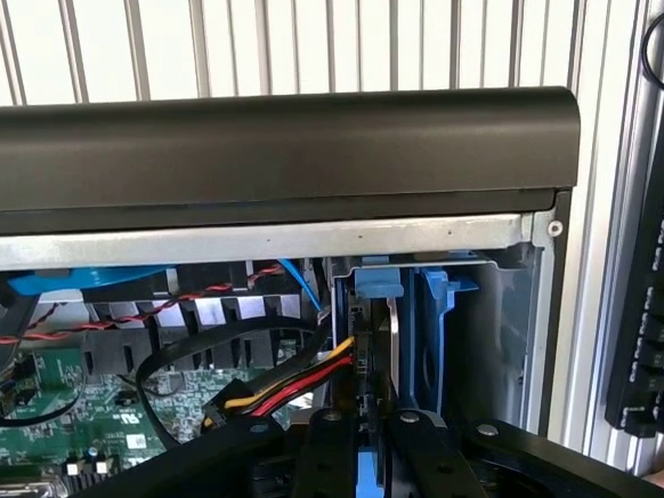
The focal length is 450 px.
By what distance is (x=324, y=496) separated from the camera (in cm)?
7.4

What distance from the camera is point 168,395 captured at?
0.317 metres

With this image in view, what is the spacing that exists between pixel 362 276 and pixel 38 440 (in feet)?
1.014

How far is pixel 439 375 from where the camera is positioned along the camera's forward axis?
19.5 centimetres

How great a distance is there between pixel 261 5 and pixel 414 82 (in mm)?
109

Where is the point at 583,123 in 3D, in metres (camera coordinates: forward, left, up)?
(0.308, -0.172, 0.085)

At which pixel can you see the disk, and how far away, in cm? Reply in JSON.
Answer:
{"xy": [381, 334], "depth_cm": 16.8}

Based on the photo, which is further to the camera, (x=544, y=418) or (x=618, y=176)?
(x=618, y=176)

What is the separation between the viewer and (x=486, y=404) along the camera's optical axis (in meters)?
0.206

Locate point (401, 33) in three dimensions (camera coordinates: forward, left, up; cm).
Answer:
(29.1, -4.4, 13.9)

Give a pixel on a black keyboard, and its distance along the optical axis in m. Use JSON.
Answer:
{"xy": [657, 267], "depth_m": 0.304}

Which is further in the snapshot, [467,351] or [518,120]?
[467,351]

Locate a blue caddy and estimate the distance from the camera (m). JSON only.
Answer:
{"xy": [436, 313], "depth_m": 0.192}

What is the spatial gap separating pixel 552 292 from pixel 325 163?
0.086 meters

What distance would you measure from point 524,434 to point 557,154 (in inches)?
3.27

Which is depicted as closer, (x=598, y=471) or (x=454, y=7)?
(x=598, y=471)

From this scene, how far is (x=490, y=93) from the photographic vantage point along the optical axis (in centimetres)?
13.9

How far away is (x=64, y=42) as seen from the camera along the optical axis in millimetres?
284

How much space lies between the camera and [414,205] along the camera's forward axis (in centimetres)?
13.9

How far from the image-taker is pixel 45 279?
15.2 cm
